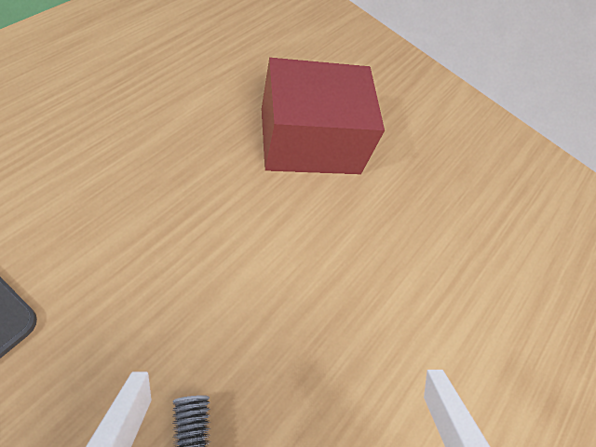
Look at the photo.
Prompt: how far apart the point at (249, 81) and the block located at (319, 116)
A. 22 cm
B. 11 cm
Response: B.

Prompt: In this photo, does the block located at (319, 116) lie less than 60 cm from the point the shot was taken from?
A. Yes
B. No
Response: A.

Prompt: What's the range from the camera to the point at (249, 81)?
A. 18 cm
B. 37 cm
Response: B.

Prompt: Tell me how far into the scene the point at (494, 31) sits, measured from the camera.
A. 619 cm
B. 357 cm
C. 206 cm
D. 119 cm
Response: C.

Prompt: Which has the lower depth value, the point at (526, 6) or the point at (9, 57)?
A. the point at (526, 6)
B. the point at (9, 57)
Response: B.

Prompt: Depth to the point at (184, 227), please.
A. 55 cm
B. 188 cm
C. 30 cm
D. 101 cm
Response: C.

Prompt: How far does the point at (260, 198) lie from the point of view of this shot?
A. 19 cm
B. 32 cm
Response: B.

